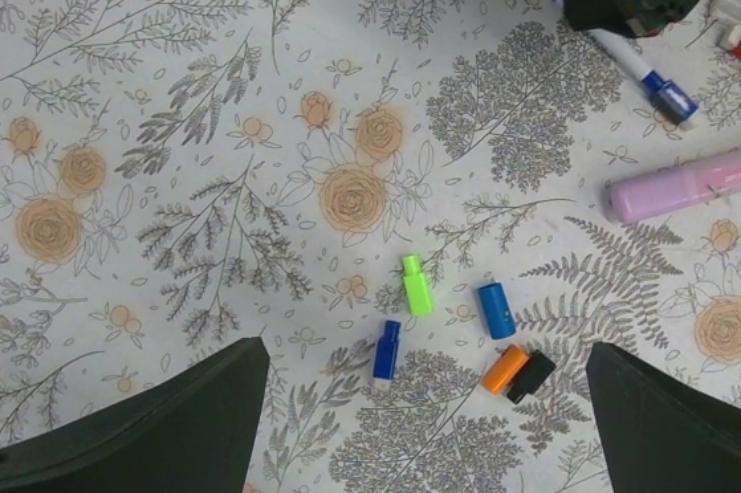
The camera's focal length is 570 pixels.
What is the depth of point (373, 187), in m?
0.33
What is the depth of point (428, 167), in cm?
33.3
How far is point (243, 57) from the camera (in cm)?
32.8
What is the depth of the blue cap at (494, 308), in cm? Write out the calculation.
Real span ~ 3.2 cm
Endpoints: (486, 285), (505, 337)
Span in the image = sqrt((505 - 486)**2 + (337 - 285)**2) = 55 px
Depth = focal length * real span / span in the image = 570 * 3.2 / 55 = 33.2 cm
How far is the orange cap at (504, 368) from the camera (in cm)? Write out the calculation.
Real span ~ 3.1 cm
Endpoints: (487, 390), (521, 349)
Span in the image = sqrt((521 - 487)**2 + (390 - 349)**2) = 53 px
Depth = focal length * real span / span in the image = 570 * 3.1 / 53 = 33.3 cm
